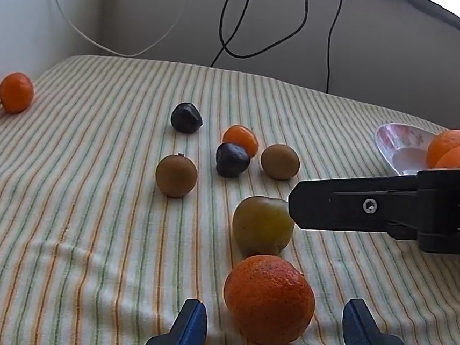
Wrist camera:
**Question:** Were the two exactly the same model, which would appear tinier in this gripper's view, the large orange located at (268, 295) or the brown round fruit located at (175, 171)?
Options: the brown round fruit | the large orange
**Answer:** the brown round fruit

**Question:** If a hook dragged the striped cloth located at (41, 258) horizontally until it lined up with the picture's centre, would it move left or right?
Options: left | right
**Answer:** right

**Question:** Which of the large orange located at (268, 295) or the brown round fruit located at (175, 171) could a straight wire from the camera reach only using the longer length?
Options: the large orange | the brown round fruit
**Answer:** the brown round fruit

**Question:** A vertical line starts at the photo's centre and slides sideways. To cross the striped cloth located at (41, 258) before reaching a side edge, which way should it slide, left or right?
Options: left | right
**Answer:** left

